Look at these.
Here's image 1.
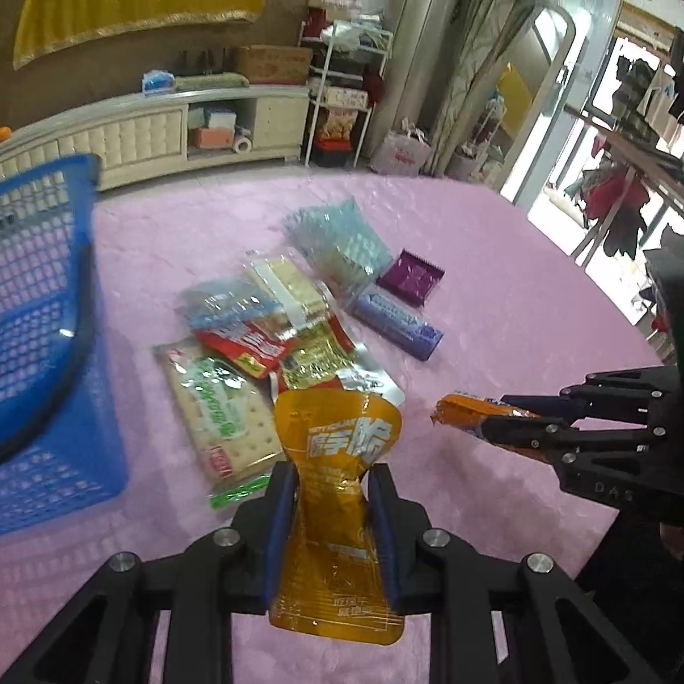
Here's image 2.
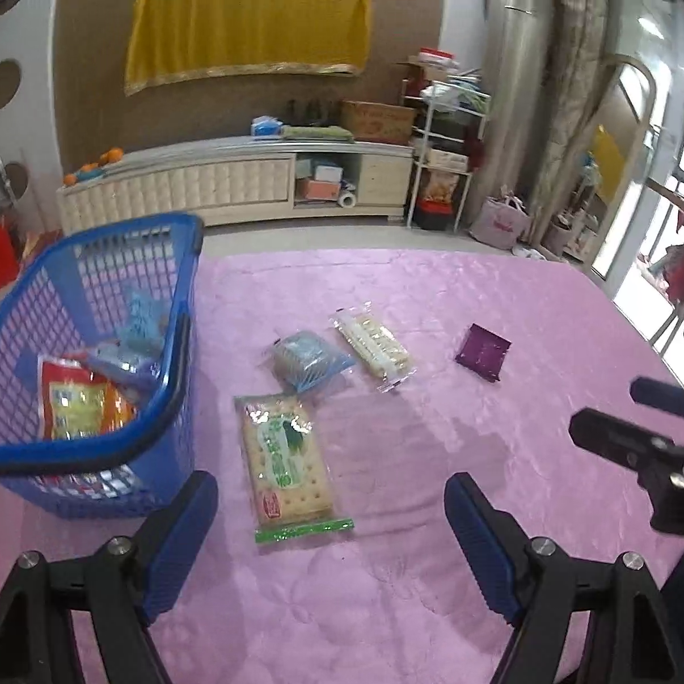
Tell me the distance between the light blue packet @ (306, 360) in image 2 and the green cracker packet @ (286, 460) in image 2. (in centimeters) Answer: Around 9.1cm.
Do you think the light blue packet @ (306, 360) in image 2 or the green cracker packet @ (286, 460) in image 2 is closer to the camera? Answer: The green cracker packet is in front.
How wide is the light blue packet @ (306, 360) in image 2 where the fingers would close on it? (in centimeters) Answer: About 5.9cm.
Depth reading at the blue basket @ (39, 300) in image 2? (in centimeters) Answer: 23.1cm, roughly.
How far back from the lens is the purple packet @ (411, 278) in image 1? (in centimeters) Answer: About 31.8cm.
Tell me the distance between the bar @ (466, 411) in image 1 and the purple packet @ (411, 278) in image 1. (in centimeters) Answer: That's roughly 16.5cm.
